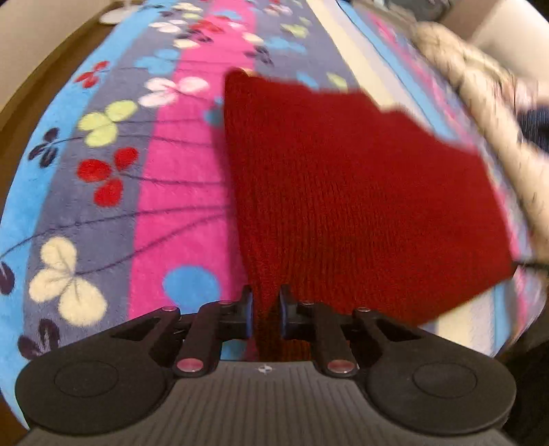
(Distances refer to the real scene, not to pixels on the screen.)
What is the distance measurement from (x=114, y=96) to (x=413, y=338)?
0.33 meters

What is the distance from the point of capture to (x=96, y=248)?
0.16 metres

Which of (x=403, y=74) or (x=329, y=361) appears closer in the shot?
(x=329, y=361)

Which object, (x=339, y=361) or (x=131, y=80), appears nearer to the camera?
(x=339, y=361)

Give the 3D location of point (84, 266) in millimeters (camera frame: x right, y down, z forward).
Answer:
(-131, 27, 149)

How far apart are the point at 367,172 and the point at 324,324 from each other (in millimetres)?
200

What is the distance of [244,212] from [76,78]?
1.021 ft

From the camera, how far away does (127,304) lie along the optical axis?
0.15m

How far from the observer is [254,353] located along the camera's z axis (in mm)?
162

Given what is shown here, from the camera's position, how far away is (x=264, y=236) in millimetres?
174

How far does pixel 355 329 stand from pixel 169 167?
188 millimetres

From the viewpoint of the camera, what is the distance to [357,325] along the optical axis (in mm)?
87

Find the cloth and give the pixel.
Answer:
(343,192)

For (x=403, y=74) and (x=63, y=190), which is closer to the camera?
(x=63, y=190)

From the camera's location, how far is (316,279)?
0.575 feet

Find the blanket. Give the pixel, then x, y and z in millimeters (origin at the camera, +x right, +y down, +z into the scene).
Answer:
(103, 192), at (-133, -30, 176)

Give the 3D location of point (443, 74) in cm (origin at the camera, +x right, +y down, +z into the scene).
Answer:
(85.3, -75.0, 84.0)

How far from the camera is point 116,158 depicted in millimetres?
191

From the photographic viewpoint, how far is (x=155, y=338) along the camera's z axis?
2.74 inches
